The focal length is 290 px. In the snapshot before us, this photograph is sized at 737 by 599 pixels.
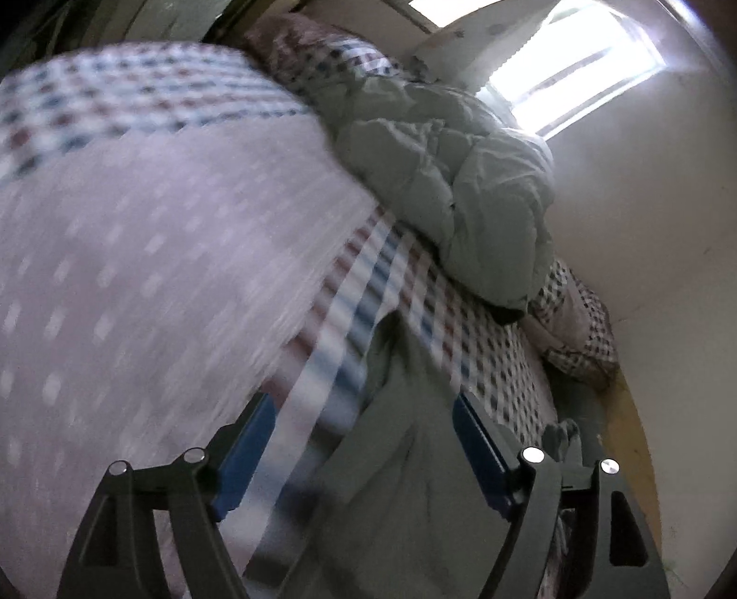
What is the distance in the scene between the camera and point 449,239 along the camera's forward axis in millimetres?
470

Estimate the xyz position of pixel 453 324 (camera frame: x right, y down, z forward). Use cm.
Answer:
(13.1, 3.7, 43.3)

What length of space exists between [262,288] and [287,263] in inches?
2.21

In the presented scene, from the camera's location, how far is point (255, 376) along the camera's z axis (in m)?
0.138

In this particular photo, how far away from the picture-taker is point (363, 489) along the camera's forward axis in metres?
0.150

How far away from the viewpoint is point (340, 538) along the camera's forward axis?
0.395 feet

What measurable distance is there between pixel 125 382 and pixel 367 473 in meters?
0.144

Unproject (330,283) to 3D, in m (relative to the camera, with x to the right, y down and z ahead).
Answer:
(-0.034, -0.014, 0.262)

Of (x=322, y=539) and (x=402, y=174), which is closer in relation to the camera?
(x=322, y=539)

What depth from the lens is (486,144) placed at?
0.510 m

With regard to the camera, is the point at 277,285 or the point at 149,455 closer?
the point at 149,455

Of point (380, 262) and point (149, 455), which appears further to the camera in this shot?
point (380, 262)

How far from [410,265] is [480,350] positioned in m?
0.195

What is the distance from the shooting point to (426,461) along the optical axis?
195 millimetres

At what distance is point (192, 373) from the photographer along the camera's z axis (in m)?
0.111

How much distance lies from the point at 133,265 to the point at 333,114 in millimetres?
556

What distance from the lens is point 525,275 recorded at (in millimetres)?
470
